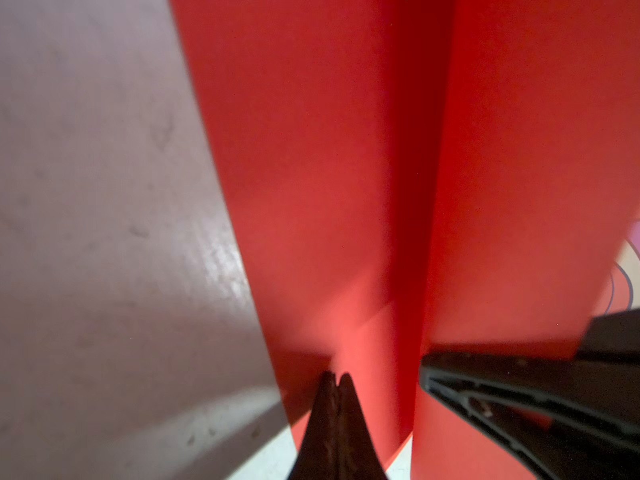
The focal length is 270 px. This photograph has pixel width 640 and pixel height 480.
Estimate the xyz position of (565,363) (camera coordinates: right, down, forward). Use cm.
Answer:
(6.5, 3.0, 6.8)

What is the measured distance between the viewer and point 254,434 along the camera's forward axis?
82mm

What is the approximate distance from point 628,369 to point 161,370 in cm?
10.5

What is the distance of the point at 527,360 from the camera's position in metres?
0.074

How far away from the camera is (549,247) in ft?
0.201

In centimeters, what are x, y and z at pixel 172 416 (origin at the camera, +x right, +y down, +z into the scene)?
(-3.3, 3.7, 6.3)

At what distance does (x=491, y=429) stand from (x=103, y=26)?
0.129 metres

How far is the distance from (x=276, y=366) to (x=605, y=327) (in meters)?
0.091

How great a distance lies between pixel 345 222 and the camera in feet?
0.240

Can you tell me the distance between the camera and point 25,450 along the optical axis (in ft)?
0.155

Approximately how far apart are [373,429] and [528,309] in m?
0.097

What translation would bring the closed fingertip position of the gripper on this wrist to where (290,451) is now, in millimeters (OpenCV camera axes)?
(-15, 22, 1)

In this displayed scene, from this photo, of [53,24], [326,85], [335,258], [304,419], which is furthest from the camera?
[304,419]

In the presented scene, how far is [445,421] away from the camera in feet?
0.381

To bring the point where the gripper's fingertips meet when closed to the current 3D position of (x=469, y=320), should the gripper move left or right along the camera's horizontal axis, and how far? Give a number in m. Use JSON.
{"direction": "right", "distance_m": 0.044}

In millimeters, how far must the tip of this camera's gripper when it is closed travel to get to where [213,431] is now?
41

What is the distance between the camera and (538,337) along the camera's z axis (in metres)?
0.072

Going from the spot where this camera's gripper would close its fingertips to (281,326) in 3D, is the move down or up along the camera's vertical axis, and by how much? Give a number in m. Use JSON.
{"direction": "up", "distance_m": 0.027}

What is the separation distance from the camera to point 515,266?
0.070m

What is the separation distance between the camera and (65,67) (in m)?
0.036

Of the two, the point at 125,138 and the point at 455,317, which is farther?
the point at 455,317

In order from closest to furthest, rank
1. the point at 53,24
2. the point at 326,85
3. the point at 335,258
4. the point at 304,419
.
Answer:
1. the point at 53,24
2. the point at 326,85
3. the point at 335,258
4. the point at 304,419

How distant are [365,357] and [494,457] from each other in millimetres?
61

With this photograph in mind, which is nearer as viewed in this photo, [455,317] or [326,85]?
[326,85]

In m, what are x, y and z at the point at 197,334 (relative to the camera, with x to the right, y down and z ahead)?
(-0.026, 0.019, 0.060)

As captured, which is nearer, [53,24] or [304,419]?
[53,24]

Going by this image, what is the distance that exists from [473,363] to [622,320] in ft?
0.129
